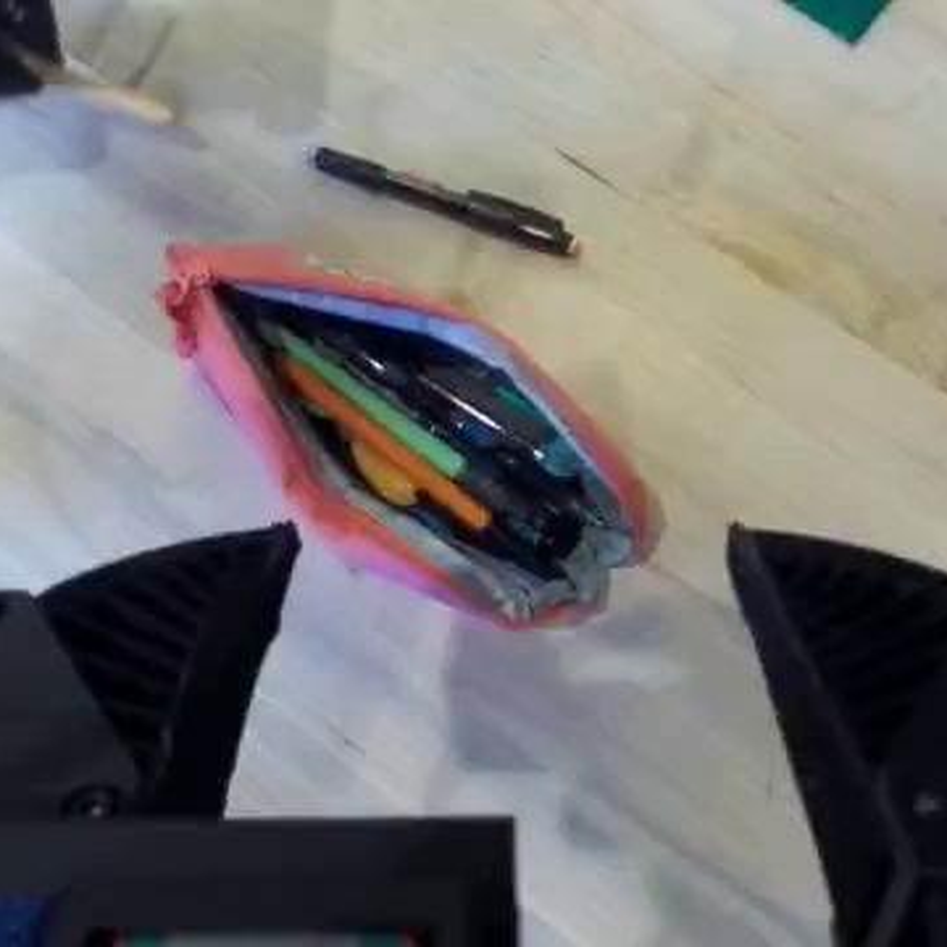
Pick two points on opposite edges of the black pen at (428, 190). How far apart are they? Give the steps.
Actual span ≈ 13.1 cm
Opposite edges: (317, 151), (580, 245)
Span in the image = sqrt((580 - 317)^2 + (245 - 151)^2) = 279 px
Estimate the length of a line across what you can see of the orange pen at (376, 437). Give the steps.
Actual span ≈ 11.3 cm
Opposite edges: (279, 361), (485, 524)
Span in the image = sqrt((485 - 279)^2 + (524 - 361)^2) = 263 px
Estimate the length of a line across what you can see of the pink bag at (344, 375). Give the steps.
Actual span ≈ 20.6 cm
Opposite edges: (206, 247), (594, 606)
Span in the image = sqrt((594 - 206)^2 + (606 - 247)^2) = 529 px
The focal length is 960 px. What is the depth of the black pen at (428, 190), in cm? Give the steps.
Depth = focal length * actual span / span in the image = 960 * 13.1 / 279 = 45.1 cm
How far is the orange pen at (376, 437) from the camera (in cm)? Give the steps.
Depth = focal length * actual span / span in the image = 960 * 11.3 / 263 = 41.2 cm
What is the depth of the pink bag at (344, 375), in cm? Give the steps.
Depth = focal length * actual span / span in the image = 960 * 20.6 / 529 = 37.4 cm
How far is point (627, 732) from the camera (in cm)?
41.4
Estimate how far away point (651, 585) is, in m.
0.419
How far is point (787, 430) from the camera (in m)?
0.420
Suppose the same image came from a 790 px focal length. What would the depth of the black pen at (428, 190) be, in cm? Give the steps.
Depth = focal length * actual span / span in the image = 790 * 13.1 / 279 = 37.1 cm
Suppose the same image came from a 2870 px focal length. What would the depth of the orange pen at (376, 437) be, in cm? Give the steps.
Depth = focal length * actual span / span in the image = 2870 * 11.3 / 263 = 123.3 cm
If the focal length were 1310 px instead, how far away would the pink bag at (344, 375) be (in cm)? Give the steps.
Depth = focal length * actual span / span in the image = 1310 * 20.6 / 529 = 51.0 cm
